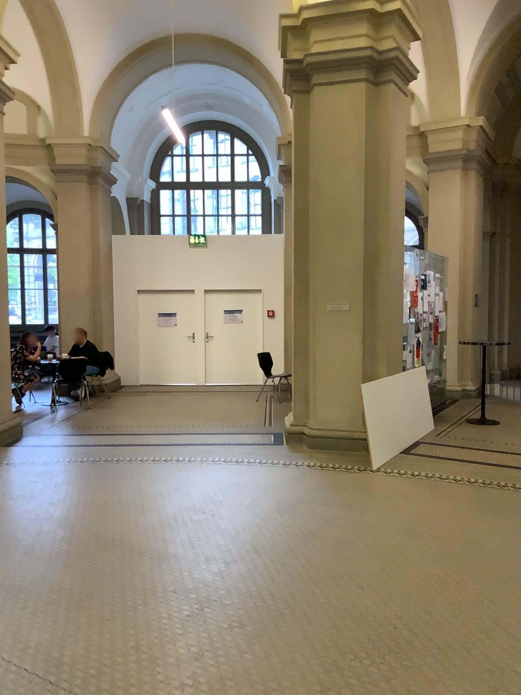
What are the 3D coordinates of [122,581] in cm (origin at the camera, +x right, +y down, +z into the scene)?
(-79, 133, 327)

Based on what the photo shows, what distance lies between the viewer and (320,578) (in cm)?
330

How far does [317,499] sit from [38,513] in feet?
7.07

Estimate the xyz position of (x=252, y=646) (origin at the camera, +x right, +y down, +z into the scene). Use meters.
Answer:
(-0.04, 1.38, 2.64)

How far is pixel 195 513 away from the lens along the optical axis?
435 centimetres

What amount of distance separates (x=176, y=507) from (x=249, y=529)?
72 cm

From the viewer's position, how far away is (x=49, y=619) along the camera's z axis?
9.42 feet

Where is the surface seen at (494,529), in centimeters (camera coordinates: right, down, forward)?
(162, 128, 403)

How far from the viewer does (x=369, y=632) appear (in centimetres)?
275

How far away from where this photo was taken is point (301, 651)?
2600 millimetres

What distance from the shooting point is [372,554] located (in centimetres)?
363

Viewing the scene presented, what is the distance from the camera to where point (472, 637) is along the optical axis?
106 inches

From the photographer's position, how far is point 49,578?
10.8 feet

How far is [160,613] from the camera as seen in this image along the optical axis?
9.61 ft
